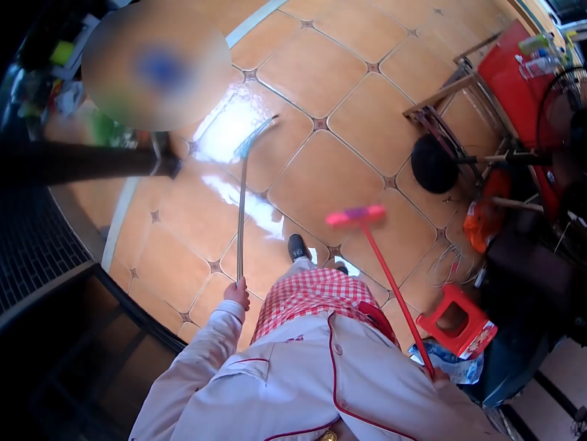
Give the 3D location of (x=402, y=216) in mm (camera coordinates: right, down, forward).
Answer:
(630, -26, 1204)

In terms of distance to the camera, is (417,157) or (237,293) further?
(417,157)

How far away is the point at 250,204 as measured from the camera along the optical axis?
1313mm

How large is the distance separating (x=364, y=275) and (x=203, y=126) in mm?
1313

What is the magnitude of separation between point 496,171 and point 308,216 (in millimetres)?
1282

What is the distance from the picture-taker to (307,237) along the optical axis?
122.8 cm

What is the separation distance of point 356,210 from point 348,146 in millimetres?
346

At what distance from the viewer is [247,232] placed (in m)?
1.271

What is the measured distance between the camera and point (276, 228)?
49.80 inches

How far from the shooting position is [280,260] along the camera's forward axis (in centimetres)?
125.8

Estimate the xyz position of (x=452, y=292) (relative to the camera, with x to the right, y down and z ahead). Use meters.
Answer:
(1.050, 0.492, 1.189)

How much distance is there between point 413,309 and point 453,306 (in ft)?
1.129

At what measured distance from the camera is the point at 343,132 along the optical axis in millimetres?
1150

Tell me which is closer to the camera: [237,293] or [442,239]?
[237,293]

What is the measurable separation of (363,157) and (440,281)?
968mm

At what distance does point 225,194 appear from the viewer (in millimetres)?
1285

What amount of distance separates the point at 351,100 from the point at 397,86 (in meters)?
0.305

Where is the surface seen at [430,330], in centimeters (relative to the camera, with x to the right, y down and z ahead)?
(92.0, 76.2, 120.8)

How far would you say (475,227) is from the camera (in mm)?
1071

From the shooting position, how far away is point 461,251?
122.2 centimetres
